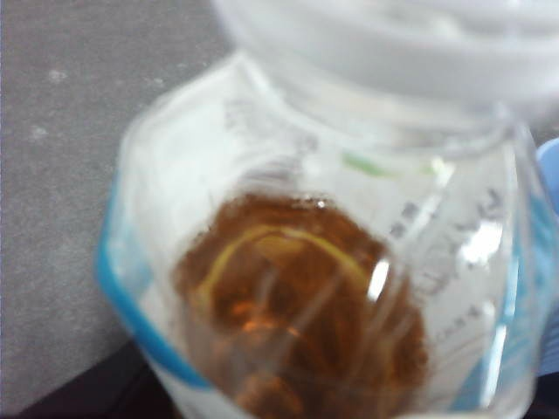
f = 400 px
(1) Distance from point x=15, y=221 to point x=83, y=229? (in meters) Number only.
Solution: 0.042
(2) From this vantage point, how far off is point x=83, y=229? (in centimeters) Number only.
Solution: 24.9
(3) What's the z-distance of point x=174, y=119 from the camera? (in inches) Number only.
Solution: 12.6
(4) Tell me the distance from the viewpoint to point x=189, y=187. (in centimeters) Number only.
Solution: 29.6
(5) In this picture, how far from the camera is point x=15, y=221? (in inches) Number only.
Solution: 9.7
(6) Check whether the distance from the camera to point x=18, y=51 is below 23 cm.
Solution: no
